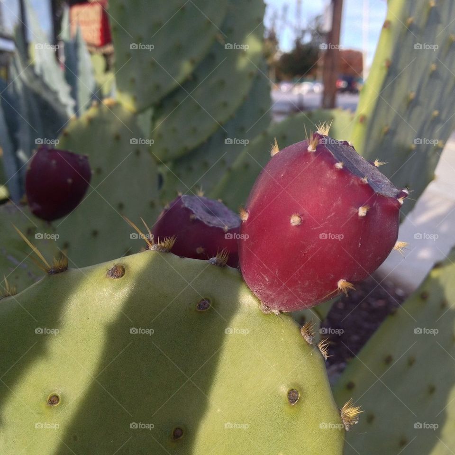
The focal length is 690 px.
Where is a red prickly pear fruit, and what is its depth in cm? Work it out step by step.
Pixel: (315, 223)
Edges: (260, 299), (364, 159)
Size in the image = √((364 - 260)² + (299 - 159)²) = 174 px
Physical size ≈ 7.1 cm
Distance = focal length · physical size / size in the image = 690 · 7.1 / 174 = 28.2 cm
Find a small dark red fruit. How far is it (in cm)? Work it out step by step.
Pixel: (200, 228)
Edges: (160, 215), (237, 240)
Size in the image = √((237 - 160)² + (240 - 215)²) = 81 px
Physical size ≈ 4.0 cm
Distance = focal length · physical size / size in the image = 690 · 4.0 / 81 = 34.1 cm
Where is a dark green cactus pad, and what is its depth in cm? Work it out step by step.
Pixel: (108, 185)
Edges: (99, 260), (118, 104)
Size in the image = √((118 - 99)² + (260 - 104)²) = 157 px
Physical size ≈ 12.2 cm
Distance = focal length · physical size / size in the image = 690 · 12.2 / 157 = 53.6 cm
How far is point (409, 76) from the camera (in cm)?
44.2
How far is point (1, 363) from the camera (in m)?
0.31
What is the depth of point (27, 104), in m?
0.67
